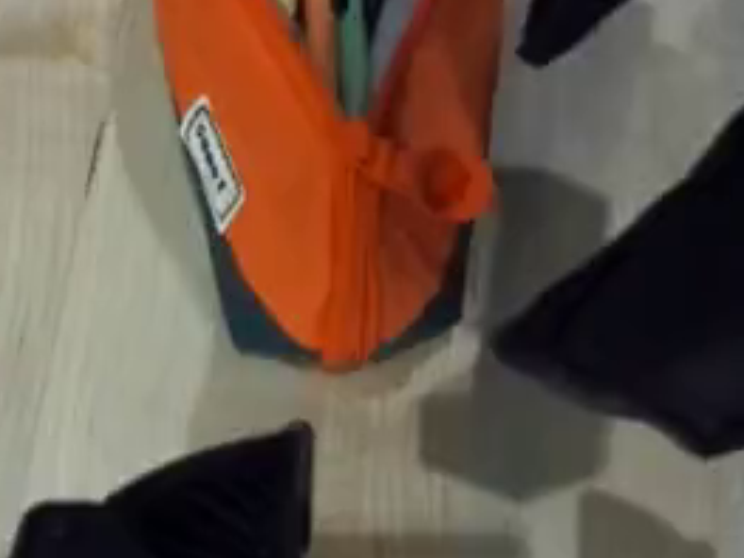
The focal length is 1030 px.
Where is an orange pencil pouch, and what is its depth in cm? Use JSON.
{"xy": [343, 196], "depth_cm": 26.9}
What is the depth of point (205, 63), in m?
0.30
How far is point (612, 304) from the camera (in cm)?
20.8
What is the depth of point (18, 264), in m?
0.35
